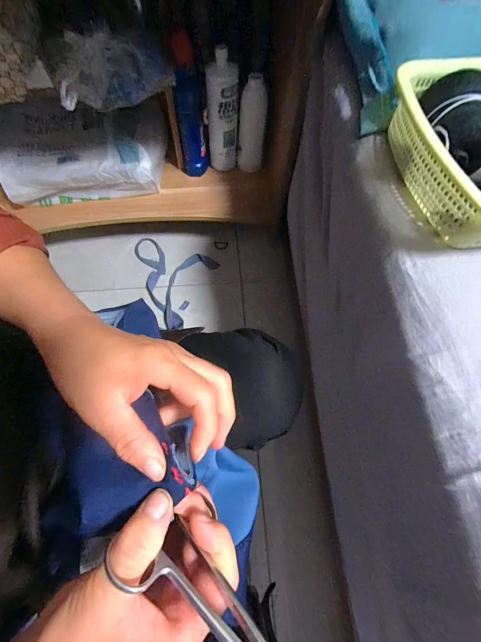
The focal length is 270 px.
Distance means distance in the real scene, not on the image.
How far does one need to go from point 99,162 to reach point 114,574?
2.518ft

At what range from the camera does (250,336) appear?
0.34 metres

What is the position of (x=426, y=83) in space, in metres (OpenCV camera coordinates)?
(0.197, -0.258, 0.292)

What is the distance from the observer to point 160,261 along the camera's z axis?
80.0cm

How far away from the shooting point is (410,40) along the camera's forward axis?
310 mm

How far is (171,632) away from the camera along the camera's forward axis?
0.14m

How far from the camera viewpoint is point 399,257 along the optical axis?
10.93 inches

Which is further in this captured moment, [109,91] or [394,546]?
[109,91]

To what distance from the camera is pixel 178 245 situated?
84.7 centimetres

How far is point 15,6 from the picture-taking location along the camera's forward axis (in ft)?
1.26

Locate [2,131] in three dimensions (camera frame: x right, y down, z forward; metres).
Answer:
(-0.602, -0.480, 0.632)

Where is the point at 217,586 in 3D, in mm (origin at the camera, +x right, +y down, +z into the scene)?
(-13, 140, 154)

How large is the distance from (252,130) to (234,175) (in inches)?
4.75

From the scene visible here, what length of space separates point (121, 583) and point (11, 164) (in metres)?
0.84

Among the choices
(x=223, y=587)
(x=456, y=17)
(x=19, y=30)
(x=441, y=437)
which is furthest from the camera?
(x=19, y=30)

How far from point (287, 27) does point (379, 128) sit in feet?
1.13

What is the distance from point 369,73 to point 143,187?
21.68 inches

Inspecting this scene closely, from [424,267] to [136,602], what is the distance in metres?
0.32

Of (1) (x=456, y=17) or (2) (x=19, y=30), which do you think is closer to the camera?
(1) (x=456, y=17)

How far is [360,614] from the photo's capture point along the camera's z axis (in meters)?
0.38

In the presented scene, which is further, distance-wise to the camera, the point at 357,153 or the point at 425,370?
the point at 357,153

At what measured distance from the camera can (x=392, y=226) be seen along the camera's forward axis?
293 mm

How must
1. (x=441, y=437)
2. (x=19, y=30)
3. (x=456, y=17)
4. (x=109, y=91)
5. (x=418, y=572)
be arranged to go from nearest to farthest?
(x=441, y=437) < (x=456, y=17) < (x=418, y=572) < (x=19, y=30) < (x=109, y=91)
